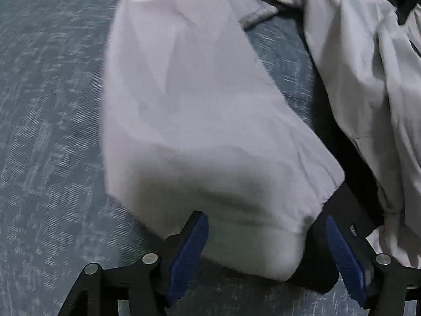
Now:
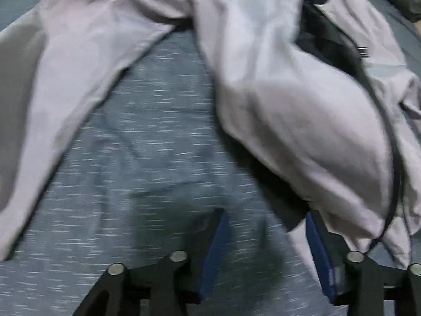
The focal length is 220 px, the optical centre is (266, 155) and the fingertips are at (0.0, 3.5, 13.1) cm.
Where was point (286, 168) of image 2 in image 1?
[387, 173]
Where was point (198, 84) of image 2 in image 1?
[301, 74]
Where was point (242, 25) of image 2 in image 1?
[359, 28]
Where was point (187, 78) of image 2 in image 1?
[291, 64]
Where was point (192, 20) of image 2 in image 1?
[302, 10]
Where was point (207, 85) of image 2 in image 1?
[309, 77]
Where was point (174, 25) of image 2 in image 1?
[278, 9]
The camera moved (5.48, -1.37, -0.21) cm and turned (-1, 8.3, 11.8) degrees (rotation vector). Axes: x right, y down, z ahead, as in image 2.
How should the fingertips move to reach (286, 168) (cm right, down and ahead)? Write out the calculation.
Match in image 1: (387, 173)
Lens distortion: too large to triangulate
Depth by eye ≈ 18.3 cm
Right of the camera = (x - centre x) · depth / focal length = (286 - 266) · 18.3 / 220 = 1.7 cm
Down from the camera = (y - centre y) · depth / focal length = (168 - 155) · 18.3 / 220 = 1.1 cm
Offset = (right, down, depth) - fingertips = (1.7, 1.1, 18.3) - (0.0, 3.5, 13.1) = (1.7, -2.4, 5.2) cm
If I closed now, would that point be between the fingertips? no
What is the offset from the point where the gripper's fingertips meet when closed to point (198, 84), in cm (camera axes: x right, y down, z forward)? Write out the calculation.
Match in image 1: (301, 74)
Lens distortion: too large to triangulate
Depth by eye ≈ 20.1 cm
Right of the camera ≈ -6.6 cm
Down from the camera ≈ -7.0 cm
Offset = (right, down, depth) - fingertips = (-6.6, -7.0, 20.1) - (0.0, 3.5, 13.1) = (-6.6, -10.5, 7.0) cm
If I closed now, would that point be between the fingertips? no
